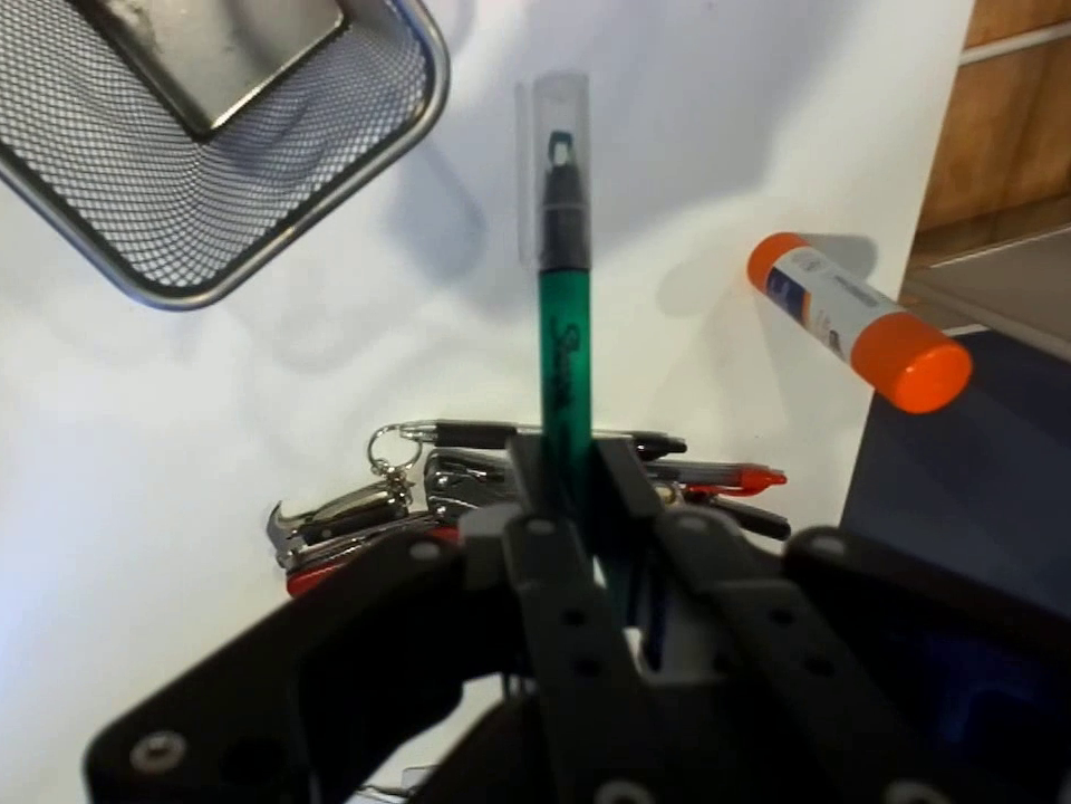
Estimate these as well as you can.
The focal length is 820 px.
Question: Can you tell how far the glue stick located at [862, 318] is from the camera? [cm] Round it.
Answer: 29 cm

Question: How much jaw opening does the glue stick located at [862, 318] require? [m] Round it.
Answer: 0.03 m

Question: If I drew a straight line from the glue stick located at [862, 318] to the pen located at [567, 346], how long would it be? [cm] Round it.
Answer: 18 cm

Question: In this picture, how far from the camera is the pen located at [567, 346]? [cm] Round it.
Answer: 16 cm

